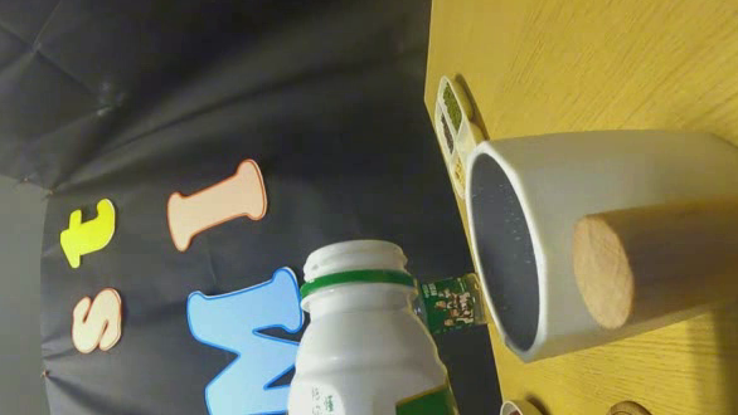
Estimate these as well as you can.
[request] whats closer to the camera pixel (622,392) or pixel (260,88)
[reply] pixel (622,392)
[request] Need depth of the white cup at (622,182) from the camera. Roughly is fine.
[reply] 9 cm
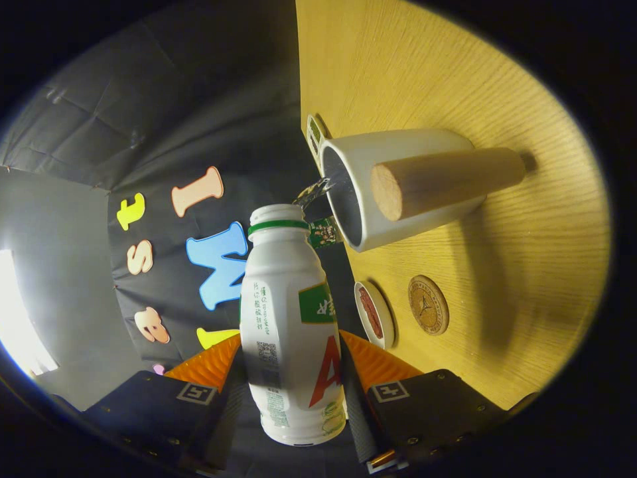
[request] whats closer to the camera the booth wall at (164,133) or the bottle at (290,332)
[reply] the bottle
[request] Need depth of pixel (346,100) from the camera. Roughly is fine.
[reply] 28 cm
